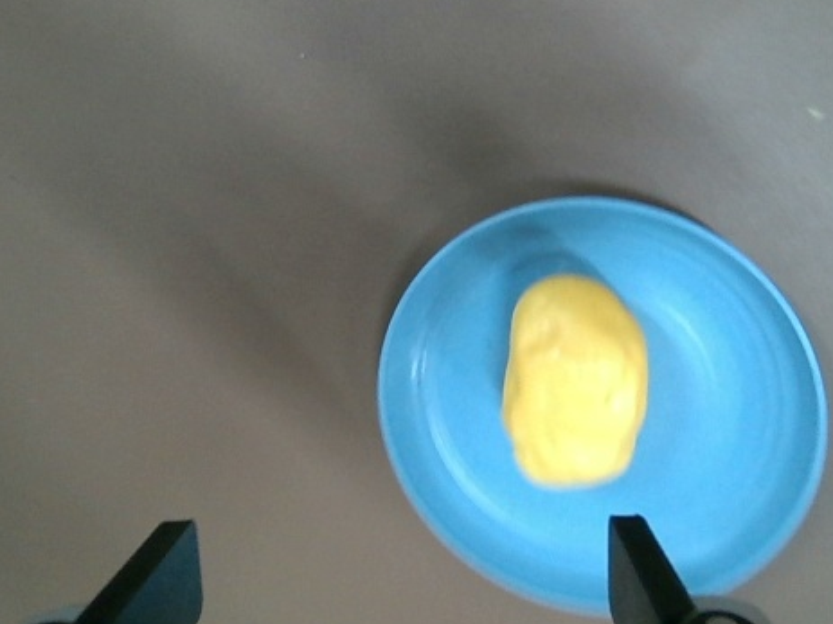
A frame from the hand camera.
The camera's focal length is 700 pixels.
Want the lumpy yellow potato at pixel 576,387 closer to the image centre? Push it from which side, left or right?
right
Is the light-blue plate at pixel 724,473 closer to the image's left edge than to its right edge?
no
